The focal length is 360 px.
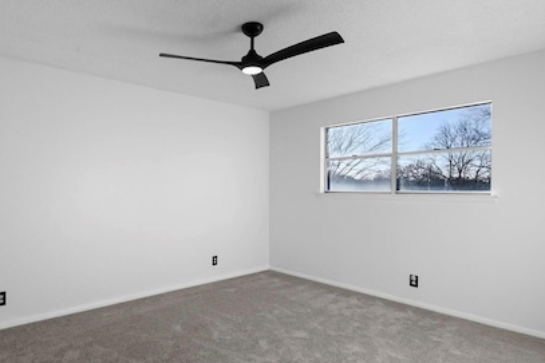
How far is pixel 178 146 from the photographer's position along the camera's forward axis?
14.7 feet

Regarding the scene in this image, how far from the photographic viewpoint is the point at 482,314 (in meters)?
3.85

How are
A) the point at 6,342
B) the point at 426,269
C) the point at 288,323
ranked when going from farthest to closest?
the point at 426,269
the point at 288,323
the point at 6,342

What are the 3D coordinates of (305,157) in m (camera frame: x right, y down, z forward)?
(0.43, -0.34, 5.26)

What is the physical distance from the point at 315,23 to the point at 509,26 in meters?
1.46

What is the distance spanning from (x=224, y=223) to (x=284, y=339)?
2.23 metres

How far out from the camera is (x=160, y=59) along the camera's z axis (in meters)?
3.24

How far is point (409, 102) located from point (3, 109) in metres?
4.22

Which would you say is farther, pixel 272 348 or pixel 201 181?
pixel 201 181

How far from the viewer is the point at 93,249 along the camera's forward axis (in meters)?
3.60

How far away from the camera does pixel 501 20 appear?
290cm

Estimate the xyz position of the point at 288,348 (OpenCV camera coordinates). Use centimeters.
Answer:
(10, 135, 293)

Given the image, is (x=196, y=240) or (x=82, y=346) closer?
(x=82, y=346)

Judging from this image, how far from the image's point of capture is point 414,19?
9.16 ft

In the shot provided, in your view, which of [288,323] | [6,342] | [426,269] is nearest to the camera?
[6,342]

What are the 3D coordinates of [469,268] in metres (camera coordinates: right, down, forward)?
(1.90, 0.87, 3.93)

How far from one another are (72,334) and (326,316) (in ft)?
7.88

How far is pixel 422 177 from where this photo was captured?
4.39m

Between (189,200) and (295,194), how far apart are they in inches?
63.0

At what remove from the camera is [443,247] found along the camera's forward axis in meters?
4.09

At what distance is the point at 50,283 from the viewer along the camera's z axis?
10.7ft

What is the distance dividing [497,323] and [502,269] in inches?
20.1

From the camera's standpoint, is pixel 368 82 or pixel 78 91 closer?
pixel 78 91
